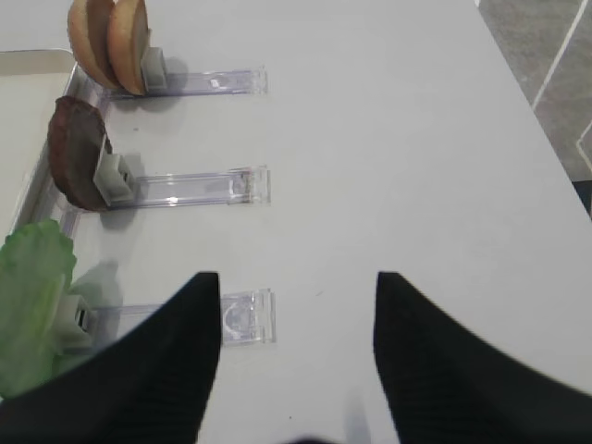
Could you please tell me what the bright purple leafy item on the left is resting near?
It's actually green, near a white block.
Distance of the table at (416,139) from the lens? Measure in metres.
about 0.449m
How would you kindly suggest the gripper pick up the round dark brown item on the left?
Please close the fingers gently across its thin edges, taking care not to bump the white block beside it.
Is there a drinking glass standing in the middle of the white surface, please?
No, the middle of the white surface has no drinking glass on it.
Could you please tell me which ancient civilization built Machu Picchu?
Machu Picchu was built by the Inca civilization in the fifteenth century.
